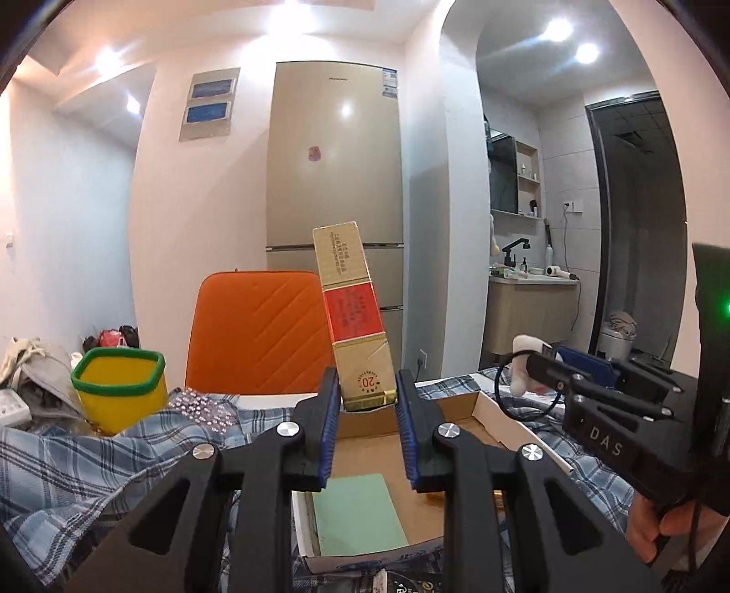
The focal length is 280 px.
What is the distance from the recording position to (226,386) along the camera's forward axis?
23.15 inches

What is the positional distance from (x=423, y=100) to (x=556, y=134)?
50.16 inches

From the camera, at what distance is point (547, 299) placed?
1400 mm

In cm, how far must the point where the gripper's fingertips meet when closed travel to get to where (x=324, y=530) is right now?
15.9

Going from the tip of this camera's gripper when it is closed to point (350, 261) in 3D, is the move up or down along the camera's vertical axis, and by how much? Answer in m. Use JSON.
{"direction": "up", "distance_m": 0.054}

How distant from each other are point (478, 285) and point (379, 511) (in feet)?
4.073

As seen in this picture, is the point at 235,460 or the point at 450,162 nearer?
the point at 235,460

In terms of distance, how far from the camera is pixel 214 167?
1255mm

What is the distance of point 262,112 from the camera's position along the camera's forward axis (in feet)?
4.094

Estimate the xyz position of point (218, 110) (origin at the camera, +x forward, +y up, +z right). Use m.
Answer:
(1.176, 1.129, -0.845)

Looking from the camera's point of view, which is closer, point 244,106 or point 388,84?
point 388,84

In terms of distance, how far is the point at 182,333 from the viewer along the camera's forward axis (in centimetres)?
138.9

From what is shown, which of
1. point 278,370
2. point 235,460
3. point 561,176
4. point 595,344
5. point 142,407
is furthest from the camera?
point 561,176

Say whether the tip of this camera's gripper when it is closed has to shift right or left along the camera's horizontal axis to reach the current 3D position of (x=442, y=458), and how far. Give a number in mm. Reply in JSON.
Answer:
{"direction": "right", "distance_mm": 24}

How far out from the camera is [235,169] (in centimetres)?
128.9

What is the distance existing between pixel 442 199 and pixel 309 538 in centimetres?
133.1

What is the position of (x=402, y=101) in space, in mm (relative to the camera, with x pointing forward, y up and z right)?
(1427, 1294, 245)

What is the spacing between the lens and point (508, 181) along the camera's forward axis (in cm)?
164.4

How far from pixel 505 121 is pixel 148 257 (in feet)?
8.642

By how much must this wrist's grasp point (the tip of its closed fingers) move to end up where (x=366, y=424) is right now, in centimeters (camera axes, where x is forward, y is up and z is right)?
(18.2, -10.7, 0.3)

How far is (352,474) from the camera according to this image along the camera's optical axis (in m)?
0.250

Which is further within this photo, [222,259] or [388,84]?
[222,259]

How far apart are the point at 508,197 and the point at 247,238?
1704 millimetres

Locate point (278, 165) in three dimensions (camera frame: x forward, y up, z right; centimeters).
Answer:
(89.9, 50.8, -31.2)

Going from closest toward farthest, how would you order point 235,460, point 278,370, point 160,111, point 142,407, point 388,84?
point 235,460
point 142,407
point 278,370
point 388,84
point 160,111

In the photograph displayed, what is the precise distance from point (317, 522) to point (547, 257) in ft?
7.080

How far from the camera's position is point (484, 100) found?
1550mm
